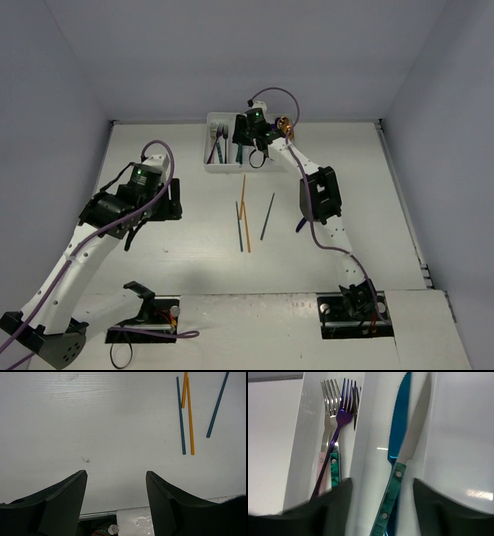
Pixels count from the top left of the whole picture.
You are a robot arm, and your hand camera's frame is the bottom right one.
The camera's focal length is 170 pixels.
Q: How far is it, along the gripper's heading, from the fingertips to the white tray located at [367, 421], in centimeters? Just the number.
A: 9.1
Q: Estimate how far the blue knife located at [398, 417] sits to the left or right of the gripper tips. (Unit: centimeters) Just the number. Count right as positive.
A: 2.0
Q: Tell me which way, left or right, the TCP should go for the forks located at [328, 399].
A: left
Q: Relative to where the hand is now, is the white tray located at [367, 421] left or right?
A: left
